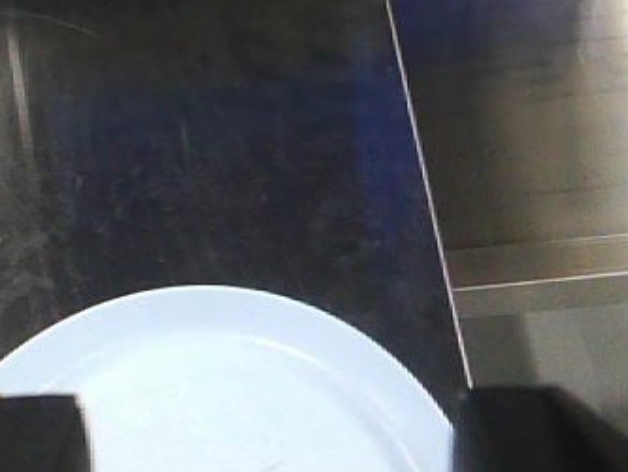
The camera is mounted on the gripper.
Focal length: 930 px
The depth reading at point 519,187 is 86.6 centimeters.
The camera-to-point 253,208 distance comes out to 37.2 centimeters.
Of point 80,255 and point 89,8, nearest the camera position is point 80,255.
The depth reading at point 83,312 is 32.6 centimeters.
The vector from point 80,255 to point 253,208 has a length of 7.1 centimeters.
